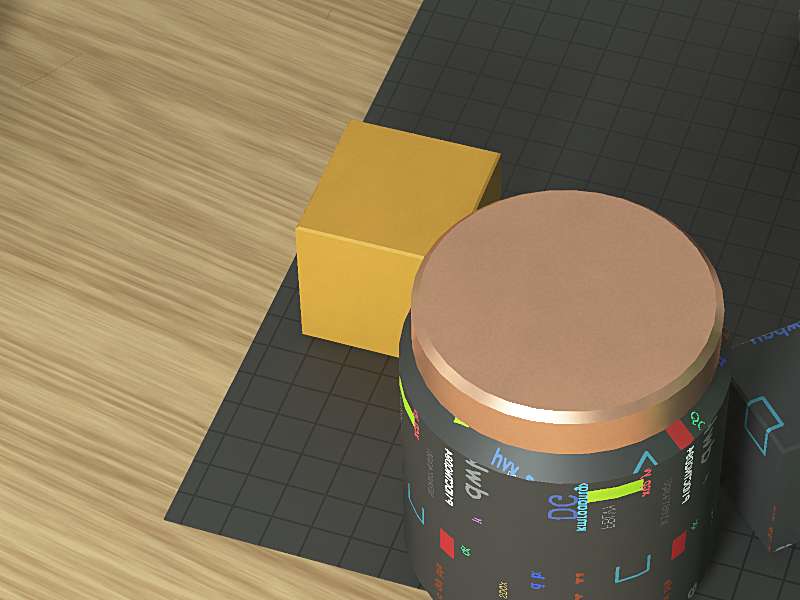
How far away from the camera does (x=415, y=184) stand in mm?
755

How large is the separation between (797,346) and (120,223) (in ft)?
0.69

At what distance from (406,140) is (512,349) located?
0.436 feet

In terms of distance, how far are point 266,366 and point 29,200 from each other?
97 millimetres

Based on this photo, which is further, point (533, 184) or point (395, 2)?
point (395, 2)

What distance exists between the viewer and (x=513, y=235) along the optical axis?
672 millimetres

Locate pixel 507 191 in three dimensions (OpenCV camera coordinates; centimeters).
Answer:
(3.1, -3.2, 81.3)

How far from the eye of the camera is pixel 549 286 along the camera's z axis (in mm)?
661

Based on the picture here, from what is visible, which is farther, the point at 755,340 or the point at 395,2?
the point at 395,2

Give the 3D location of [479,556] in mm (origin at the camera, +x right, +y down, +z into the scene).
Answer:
(19, 62, 678)

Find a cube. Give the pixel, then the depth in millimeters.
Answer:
[382, 228], 744 millimeters

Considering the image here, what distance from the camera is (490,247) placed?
2.196 feet

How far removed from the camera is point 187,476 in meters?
0.74

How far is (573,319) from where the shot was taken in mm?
654

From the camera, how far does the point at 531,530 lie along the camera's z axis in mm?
661

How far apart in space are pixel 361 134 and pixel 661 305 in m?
0.14

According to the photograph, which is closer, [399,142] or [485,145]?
[399,142]

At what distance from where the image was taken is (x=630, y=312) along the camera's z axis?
65.5 centimetres
